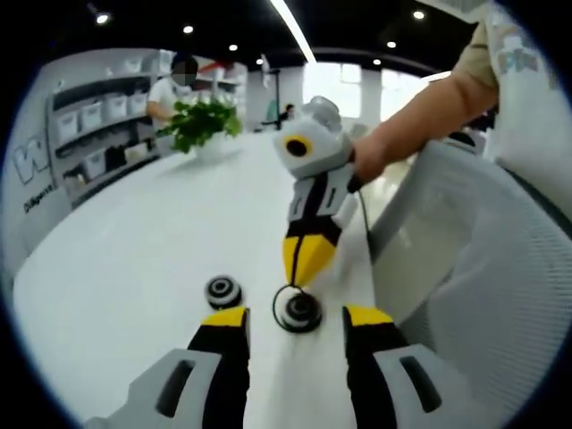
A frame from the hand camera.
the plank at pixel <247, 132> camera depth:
plank not visible
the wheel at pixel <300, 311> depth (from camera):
17.0 cm
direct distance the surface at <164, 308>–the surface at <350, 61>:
552.9 cm
